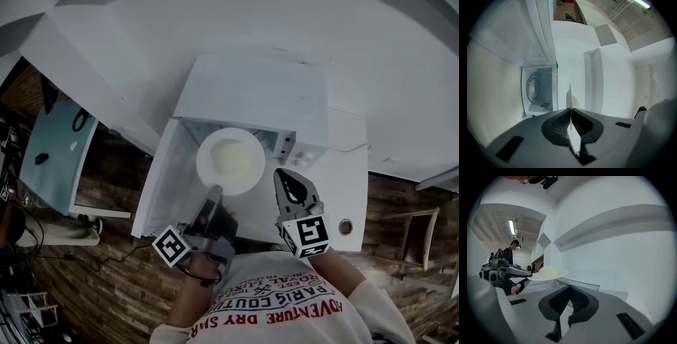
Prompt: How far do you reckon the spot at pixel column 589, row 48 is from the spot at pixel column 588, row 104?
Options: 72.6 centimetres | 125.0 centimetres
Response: 72.6 centimetres

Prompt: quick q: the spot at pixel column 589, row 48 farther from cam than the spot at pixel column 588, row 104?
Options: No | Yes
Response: No

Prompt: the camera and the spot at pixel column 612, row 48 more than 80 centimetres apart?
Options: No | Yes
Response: No

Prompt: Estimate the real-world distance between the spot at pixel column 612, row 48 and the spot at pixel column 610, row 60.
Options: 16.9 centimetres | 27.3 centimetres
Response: 16.9 centimetres

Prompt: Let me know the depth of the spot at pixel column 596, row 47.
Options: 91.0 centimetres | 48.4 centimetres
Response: 48.4 centimetres

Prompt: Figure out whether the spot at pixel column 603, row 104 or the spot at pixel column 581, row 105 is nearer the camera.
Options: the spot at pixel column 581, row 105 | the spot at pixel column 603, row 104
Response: the spot at pixel column 603, row 104

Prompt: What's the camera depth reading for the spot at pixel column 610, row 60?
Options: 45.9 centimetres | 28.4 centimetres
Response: 45.9 centimetres

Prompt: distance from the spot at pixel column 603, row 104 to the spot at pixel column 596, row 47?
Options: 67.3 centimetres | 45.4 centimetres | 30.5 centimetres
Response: 67.3 centimetres

